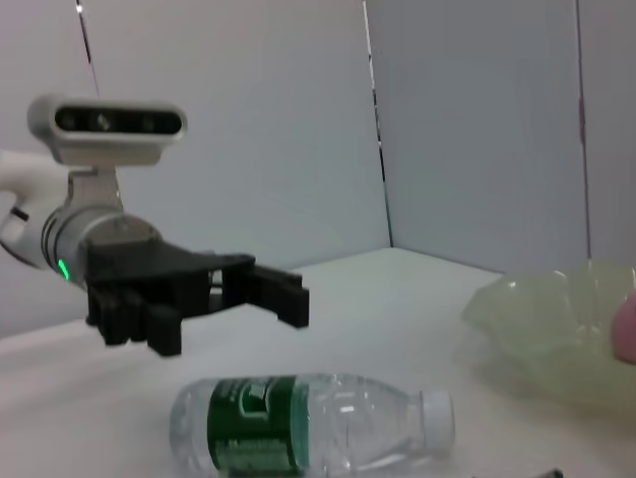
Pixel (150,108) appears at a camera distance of 37.3 cm.
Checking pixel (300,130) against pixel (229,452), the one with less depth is pixel (229,452).
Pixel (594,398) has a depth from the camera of 42.4 cm.
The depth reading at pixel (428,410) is 37.2 cm.
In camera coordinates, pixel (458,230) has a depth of 82.5 cm.
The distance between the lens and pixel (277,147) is 90.2 cm.
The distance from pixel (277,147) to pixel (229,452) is 58.7 cm.
